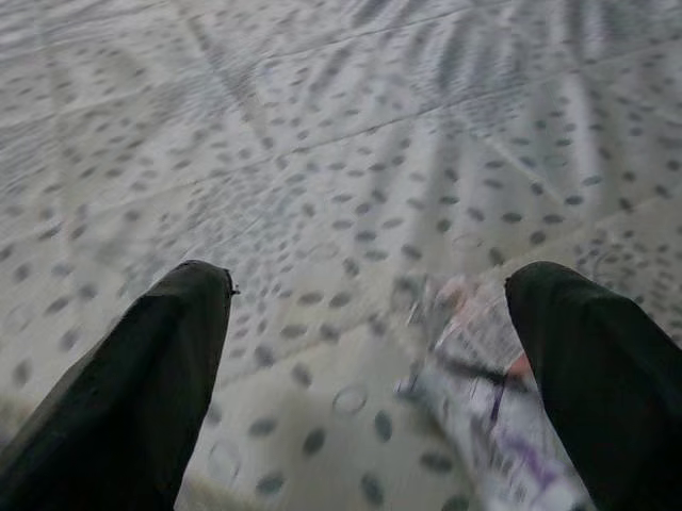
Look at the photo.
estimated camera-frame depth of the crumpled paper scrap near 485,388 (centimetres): 13
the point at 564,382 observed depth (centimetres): 8
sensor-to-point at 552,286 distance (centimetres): 9
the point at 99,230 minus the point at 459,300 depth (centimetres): 3
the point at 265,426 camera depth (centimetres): 13
